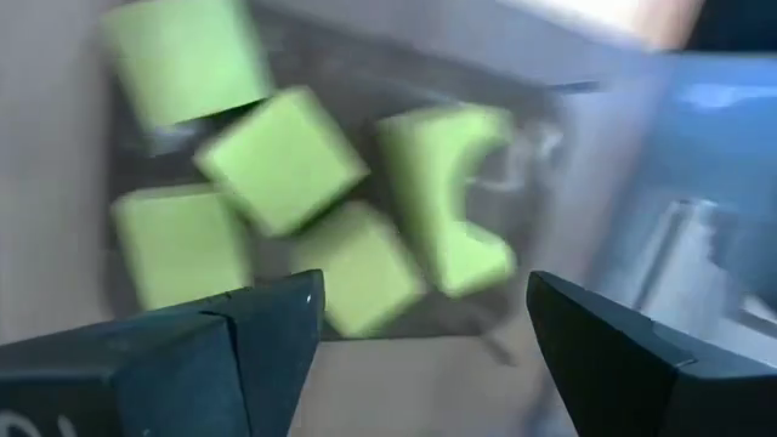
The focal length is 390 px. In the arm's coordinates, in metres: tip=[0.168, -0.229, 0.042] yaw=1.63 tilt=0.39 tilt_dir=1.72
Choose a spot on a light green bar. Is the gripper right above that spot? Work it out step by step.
Light green bar: pixel (187, 265)
Going straight down, the gripper lands at: (400, 264)
Gap right in the image ≈ -0.063 m
Gap up in the image ≈ 0.004 m
Image right, in the arm's axes = (cos(yaw), sin(yaw)) = (cos(1.63), sin(1.63)) = (-0.059, 0.998)
Image up, in the arm's axes = (-sin(yaw), cos(yaw)) = (-0.998, -0.059)
Move = gap right × image right + gap up × image up = -0.063 × (-0.059, 0.998) + 0.004 × (-0.998, -0.059) = (0.000, -0.063) m
New position = tip + move = (0.168, -0.229) + (0.000, -0.063) = (0.168, -0.292) m
Length of the move = √(0.000² + (-0.063)²) = 0.063 m
Lined up (within 0.02 m)? 0.063 ≥ 0.02, so no
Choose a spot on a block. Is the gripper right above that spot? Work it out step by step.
Block: pixel (282, 162)
Going straight down, the gripper lands at: (400, 264)
Gap right in the image ≈ -0.032 m
Gap up in the image ≈ 0.034 m
Image right, in the arm's axes = (cos(yaw), sin(yaw)) = (cos(1.63), sin(1.63)) = (-0.059, 0.998)
Image up, in the arm's axes = (-sin(yaw), cos(yaw)) = (-0.998, -0.059)
Move = gap right × image right + gap up × image up = -0.032 × (-0.059, 0.998) + 0.034 × (-0.998, -0.059) = (-0.032, -0.034) m
New position = tip + move = (0.168, -0.229) + (-0.032, -0.034) = (0.136, -0.263) m
Length of the move = √((-0.032)² + (-0.034)²) = 0.047 m
Lined up (within 0.02 m)? 0.047 ≥ 0.02, so no
